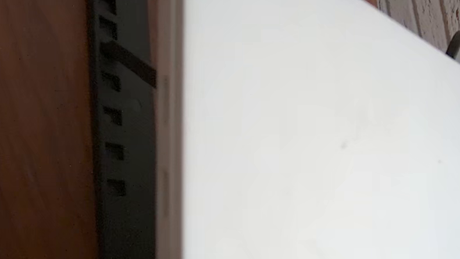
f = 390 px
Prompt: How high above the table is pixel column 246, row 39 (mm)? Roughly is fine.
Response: Its height is 100 mm.

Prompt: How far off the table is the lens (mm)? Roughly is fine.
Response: The camera is at 135 mm.

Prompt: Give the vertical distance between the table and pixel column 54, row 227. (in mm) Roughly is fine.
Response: Its height is 0 mm.

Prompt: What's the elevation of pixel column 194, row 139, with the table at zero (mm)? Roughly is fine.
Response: It's 94 mm up.

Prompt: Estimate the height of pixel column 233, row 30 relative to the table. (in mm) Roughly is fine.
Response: It's 99 mm up.

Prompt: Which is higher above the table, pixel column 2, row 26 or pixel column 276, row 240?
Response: It's pixel column 276, row 240.

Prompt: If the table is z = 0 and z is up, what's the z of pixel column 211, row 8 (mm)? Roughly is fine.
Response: Its height is 99 mm.

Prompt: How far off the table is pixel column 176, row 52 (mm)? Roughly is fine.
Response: It's 95 mm up.

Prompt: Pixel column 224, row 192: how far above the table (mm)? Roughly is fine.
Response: Its height is 95 mm.

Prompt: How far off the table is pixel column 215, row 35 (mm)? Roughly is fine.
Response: Its height is 98 mm.

